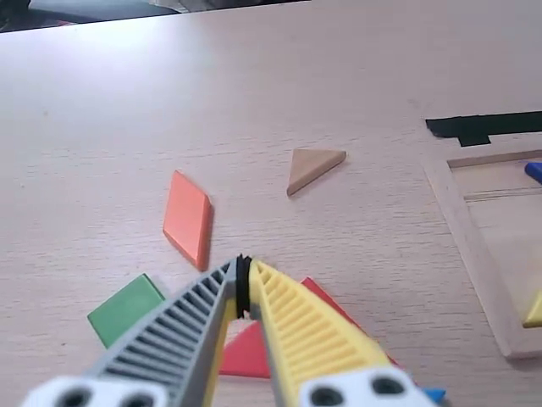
Prompt: Tell me the distance between the camera and pixel x=180, y=181.
Response: 9.7 inches

Prompt: Which is closer: pixel x=253, y=96, pixel x=17, y=260?
Response: Pixel x=17, y=260

Prompt: Which one's further back, pixel x=332, y=384 or pixel x=115, y=129?
Response: Pixel x=115, y=129

Prompt: Order pixel x=398, y=66 and pixel x=213, y=47 by distance to the camera: which is closest?
Response: Pixel x=398, y=66

Prompt: Calculate the distance from pixel x=17, y=260 to pixel x=398, y=66.
Response: 11.7 inches

Prompt: How far are pixel x=332, y=384 and pixel x=253, y=96 from each other?
Response: 10.0 inches

Prompt: What's the distance between pixel x=213, y=47 and pixel x=180, y=181?
Response: 6.2 inches

